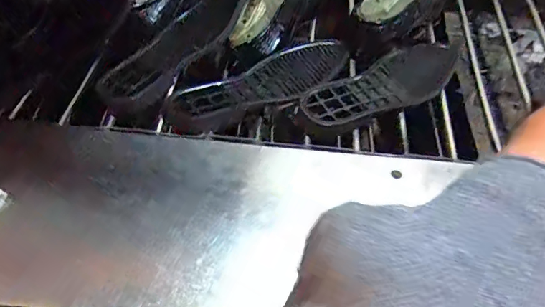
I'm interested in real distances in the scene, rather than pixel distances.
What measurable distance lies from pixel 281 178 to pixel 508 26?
618mm

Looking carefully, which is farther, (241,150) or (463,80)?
(463,80)

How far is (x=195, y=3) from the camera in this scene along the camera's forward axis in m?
0.717

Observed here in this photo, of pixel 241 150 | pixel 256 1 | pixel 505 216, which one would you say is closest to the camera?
pixel 505 216

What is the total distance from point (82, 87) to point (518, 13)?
30.40 inches

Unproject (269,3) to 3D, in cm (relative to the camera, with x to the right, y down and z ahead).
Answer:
(-0.5, -22.9, 73.3)

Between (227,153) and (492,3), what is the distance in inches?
24.50

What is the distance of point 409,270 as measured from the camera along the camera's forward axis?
181mm

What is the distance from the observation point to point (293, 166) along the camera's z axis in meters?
0.567

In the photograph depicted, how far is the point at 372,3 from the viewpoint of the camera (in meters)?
0.716

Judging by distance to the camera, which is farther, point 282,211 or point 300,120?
point 300,120

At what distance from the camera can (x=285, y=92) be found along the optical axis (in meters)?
0.681

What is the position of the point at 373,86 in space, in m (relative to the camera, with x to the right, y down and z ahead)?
(0.145, -0.096, 0.687)

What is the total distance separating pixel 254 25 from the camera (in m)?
0.727

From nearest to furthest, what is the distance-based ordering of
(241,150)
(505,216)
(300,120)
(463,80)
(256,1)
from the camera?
(505,216) < (241,150) < (300,120) < (256,1) < (463,80)

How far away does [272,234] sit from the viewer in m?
0.512

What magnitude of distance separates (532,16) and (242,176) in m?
0.674

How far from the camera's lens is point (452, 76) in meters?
0.793

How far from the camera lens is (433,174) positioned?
57.0cm

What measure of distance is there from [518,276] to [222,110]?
1.696ft

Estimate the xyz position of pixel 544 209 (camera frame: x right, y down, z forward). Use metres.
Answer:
(0.123, 0.026, 0.217)

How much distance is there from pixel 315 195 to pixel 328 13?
0.497 metres
